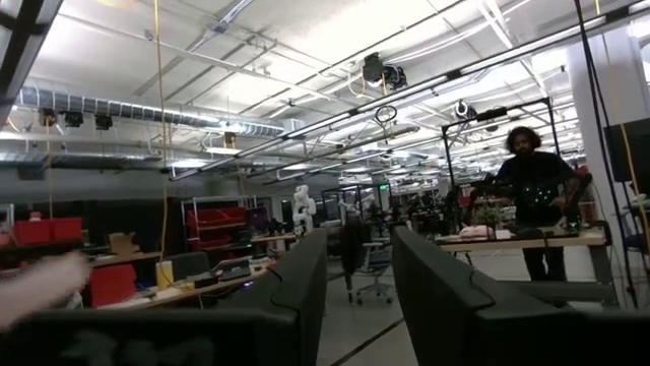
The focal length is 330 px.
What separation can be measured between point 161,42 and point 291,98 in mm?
1775

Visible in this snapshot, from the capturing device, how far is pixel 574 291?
6.285ft

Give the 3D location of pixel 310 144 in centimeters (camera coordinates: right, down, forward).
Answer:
(-25.6, -64.1, 527.1)

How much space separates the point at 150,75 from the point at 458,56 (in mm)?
3439

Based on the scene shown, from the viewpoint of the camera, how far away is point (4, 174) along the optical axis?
13.288 ft

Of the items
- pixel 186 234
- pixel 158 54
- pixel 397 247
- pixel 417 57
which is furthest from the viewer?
pixel 186 234

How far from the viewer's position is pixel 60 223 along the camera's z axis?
1.84m

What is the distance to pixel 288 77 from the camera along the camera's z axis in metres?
3.92

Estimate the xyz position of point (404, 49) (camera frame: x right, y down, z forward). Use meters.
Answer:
(0.880, -1.521, 3.675)

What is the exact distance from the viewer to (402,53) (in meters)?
3.76

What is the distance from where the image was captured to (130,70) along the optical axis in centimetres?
319.7

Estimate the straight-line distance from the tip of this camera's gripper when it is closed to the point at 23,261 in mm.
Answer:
2280

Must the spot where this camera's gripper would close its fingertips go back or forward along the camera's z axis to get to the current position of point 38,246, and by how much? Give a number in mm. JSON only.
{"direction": "forward", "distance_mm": 1632}

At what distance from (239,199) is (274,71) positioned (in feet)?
7.38

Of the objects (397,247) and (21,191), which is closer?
(397,247)

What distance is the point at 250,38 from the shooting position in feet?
10.29

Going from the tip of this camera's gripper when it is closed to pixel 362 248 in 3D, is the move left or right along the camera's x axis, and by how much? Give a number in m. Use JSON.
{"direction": "right", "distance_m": 0.424}

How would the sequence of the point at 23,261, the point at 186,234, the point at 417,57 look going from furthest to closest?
1. the point at 186,234
2. the point at 417,57
3. the point at 23,261

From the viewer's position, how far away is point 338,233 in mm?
3949

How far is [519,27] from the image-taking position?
3374 mm

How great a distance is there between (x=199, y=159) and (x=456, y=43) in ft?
12.47

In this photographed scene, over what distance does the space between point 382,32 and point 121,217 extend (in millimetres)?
4010

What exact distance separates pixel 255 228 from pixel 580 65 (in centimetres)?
446.5

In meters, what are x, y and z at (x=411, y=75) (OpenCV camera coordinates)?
(1.095, -1.397, 4.196)

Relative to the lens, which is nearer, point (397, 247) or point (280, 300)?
point (280, 300)

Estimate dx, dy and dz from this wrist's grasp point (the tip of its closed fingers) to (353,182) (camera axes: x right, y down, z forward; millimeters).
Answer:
(420, -58, 5017)

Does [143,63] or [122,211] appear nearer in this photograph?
[143,63]
